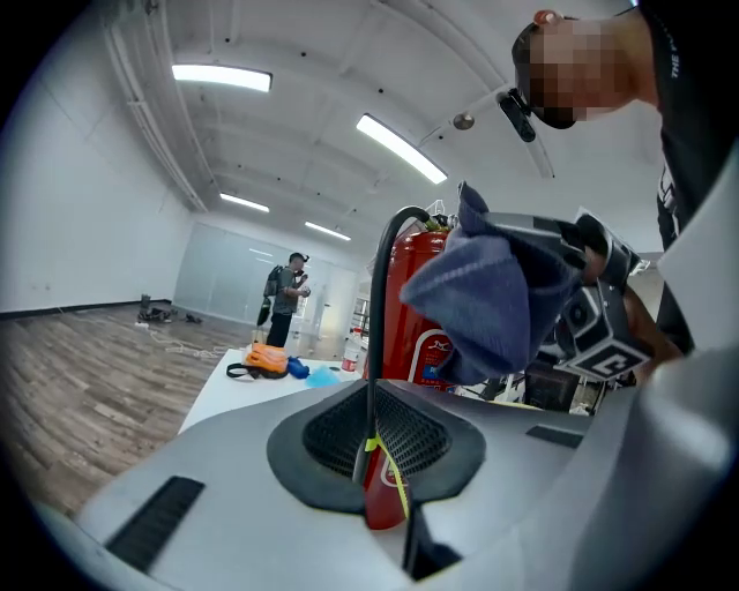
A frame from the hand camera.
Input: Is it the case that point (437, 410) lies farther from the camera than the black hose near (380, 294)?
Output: No.
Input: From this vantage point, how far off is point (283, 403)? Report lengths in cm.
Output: 6.9 centimetres.
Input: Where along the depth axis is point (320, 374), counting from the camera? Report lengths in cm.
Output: 62.5 centimetres.
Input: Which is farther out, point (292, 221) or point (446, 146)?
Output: Point (292, 221).
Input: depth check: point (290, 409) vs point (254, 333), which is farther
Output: Point (254, 333).
